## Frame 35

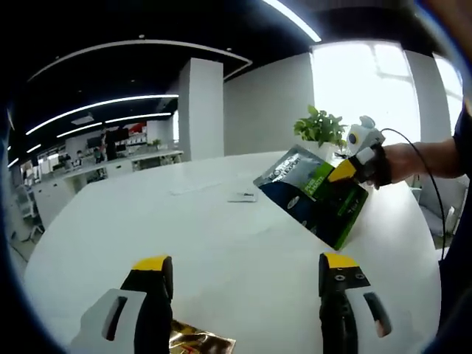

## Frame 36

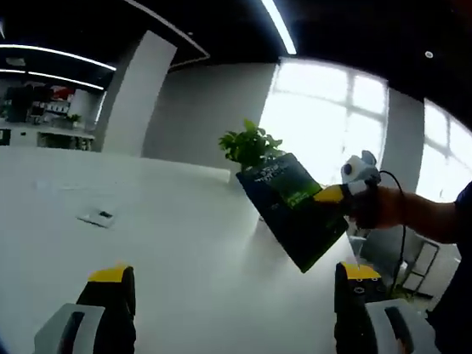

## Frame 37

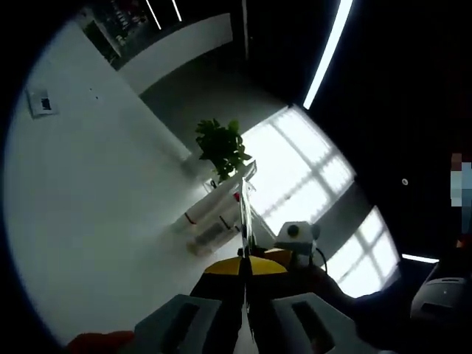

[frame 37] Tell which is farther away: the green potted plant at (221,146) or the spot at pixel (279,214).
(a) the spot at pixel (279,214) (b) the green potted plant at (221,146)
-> a
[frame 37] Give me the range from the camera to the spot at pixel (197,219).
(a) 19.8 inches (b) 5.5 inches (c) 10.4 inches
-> c
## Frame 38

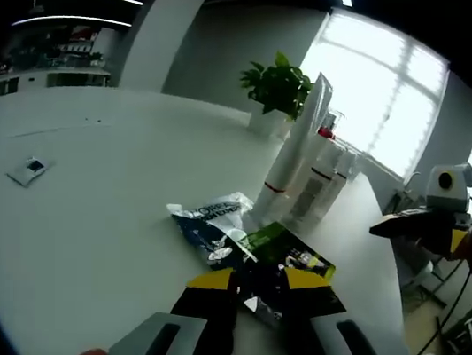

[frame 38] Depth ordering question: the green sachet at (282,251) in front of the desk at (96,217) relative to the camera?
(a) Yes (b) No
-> b
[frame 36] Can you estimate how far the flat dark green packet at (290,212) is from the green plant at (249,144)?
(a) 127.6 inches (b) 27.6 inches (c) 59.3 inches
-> b
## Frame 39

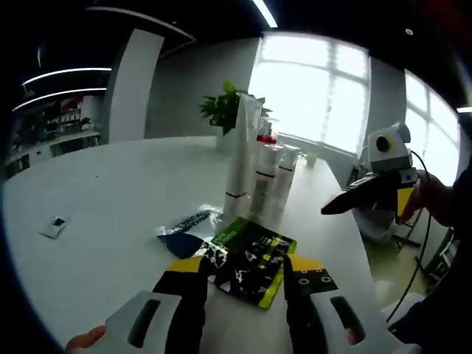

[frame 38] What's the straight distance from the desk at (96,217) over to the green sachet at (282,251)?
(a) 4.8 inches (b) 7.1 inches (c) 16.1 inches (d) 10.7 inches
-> b
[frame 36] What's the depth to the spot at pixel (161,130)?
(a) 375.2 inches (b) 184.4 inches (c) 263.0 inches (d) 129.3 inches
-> d
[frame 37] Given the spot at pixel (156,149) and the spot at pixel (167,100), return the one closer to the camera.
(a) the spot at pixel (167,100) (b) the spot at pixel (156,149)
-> b
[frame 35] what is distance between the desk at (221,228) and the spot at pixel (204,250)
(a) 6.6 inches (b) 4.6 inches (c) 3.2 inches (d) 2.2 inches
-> d
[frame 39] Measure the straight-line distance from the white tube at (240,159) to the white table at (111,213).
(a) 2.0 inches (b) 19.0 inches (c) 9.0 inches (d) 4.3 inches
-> c
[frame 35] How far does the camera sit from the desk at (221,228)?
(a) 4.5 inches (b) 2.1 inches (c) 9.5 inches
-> c
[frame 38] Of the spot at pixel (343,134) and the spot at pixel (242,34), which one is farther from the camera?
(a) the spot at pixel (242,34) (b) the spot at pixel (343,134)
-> a
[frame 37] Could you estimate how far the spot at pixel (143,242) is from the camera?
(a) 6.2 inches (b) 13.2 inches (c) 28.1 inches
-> a
